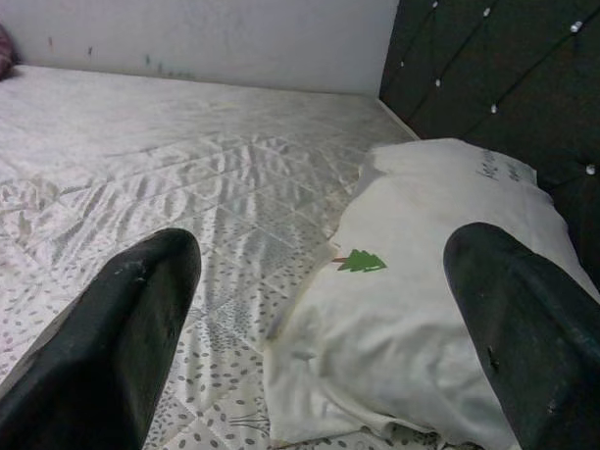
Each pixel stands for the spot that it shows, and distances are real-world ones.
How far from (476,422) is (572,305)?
0.343 m

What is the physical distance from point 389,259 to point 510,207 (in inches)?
7.35

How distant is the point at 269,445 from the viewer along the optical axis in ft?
1.205

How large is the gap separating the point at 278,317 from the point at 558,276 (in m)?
0.361

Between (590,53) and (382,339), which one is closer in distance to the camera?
(382,339)

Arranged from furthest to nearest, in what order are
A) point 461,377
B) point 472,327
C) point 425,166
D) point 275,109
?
point 275,109, point 425,166, point 461,377, point 472,327

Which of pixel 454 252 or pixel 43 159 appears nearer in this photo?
pixel 454 252

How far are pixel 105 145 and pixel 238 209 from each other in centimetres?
37.4

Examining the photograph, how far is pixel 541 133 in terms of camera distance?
71.1cm

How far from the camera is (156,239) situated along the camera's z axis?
0.286ft

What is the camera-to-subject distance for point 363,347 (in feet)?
1.214

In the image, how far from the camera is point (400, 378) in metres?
0.360

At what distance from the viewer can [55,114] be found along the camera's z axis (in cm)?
96.7

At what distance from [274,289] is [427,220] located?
8.72 inches

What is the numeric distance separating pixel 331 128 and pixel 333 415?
857 millimetres

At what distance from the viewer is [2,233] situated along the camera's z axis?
22.40 inches

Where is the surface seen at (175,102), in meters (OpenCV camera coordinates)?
(-0.359, -0.354, 1.152)

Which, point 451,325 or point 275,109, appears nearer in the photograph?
point 451,325

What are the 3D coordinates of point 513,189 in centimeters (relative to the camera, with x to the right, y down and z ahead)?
(28.4, -4.7, 53.2)

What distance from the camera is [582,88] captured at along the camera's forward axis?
0.634m

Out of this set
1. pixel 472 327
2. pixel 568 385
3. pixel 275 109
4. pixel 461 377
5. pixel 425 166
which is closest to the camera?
pixel 568 385

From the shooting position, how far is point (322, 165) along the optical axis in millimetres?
907

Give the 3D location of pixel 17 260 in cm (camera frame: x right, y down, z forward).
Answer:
(-37.6, 4.7, 52.7)
